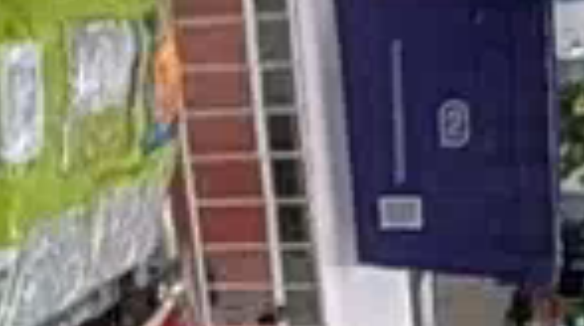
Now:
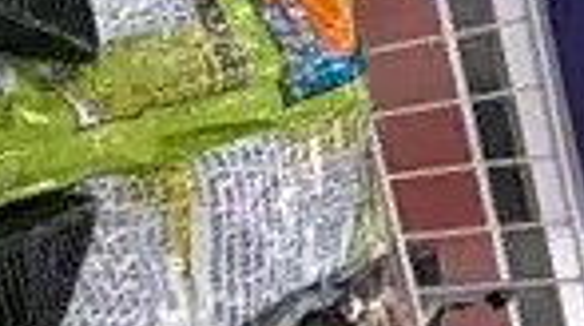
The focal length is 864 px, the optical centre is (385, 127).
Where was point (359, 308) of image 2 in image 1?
[164, 290]
